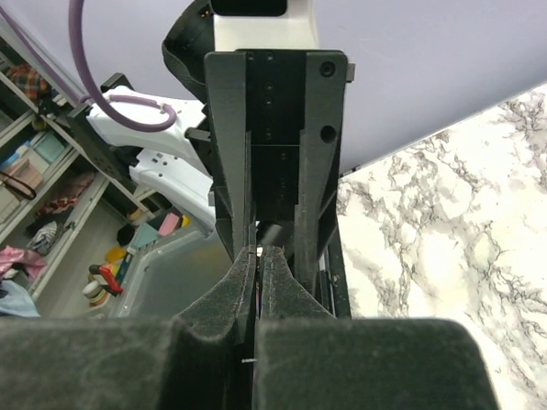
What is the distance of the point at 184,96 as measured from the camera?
2.260ft

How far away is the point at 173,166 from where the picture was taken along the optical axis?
509 mm

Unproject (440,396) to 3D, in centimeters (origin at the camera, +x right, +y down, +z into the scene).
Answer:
(1.4, 1.6, 2.9)

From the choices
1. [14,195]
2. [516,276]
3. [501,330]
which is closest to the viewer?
[501,330]

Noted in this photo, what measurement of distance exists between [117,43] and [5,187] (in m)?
1.839

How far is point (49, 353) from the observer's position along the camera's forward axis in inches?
1.27

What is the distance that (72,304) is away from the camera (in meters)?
2.396

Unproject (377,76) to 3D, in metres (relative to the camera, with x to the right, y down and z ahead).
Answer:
(0.194, -0.239, 0.663)

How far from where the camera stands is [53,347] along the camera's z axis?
33 millimetres

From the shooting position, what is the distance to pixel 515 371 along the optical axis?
354 mm

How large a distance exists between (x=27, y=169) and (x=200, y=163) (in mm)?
2252

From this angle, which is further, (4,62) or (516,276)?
(4,62)

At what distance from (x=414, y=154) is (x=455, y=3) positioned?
0.840 feet

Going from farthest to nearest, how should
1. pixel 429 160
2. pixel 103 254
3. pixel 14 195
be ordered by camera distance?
pixel 103 254 > pixel 14 195 > pixel 429 160

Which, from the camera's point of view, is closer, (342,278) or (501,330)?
(501,330)

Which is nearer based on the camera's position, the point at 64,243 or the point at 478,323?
the point at 478,323

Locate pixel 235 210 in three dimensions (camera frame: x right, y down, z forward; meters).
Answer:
(-0.017, 0.003, 0.167)

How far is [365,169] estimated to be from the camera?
28.46 inches

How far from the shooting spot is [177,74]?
30.0 centimetres

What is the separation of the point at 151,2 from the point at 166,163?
0.955ft

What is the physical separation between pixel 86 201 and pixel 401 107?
237.7 cm

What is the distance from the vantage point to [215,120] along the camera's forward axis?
17.9cm

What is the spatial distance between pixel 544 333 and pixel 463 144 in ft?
1.149
